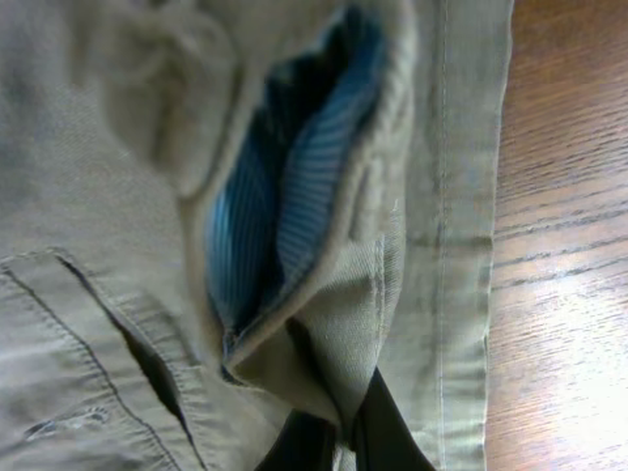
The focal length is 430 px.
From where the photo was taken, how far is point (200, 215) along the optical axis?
151mm

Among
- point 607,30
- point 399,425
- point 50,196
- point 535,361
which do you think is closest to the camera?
point 399,425

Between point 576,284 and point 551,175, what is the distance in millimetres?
49

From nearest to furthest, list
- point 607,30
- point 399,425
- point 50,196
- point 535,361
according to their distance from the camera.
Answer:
point 399,425 < point 607,30 < point 50,196 < point 535,361

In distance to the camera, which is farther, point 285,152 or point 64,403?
point 64,403

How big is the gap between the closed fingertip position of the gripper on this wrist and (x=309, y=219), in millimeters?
62

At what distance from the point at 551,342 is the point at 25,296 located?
0.693ft

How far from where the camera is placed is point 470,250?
0.513 ft

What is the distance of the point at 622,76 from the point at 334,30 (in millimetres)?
96

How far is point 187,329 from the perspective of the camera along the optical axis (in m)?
0.170

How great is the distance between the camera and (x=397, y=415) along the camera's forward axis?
0.068 metres

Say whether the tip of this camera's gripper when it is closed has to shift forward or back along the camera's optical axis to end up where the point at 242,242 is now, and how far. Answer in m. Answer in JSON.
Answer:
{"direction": "forward", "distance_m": 0.054}

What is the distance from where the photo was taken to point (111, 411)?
187 millimetres

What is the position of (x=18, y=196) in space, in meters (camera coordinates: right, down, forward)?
(-0.101, -0.013, 0.155)

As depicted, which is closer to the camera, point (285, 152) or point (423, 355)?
point (285, 152)

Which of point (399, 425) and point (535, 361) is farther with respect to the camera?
point (535, 361)

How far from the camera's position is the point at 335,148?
5.29 inches

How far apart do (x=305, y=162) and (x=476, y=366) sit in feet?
0.375

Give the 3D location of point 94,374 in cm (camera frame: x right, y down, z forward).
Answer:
(-8.9, 5.7, 18.1)

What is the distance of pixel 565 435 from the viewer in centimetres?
19.5

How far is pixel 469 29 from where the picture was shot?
0.126 meters

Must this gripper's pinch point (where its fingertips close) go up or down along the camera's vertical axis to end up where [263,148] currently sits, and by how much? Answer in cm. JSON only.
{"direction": "up", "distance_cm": 6.2}

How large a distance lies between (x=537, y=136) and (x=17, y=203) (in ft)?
0.595

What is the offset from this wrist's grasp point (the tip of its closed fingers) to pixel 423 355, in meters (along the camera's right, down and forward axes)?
(0.038, 0.015, 0.076)

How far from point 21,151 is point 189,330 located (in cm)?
8.4

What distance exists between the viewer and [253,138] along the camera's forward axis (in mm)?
139

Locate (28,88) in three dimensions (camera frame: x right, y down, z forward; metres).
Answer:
(-0.089, -0.046, 0.140)
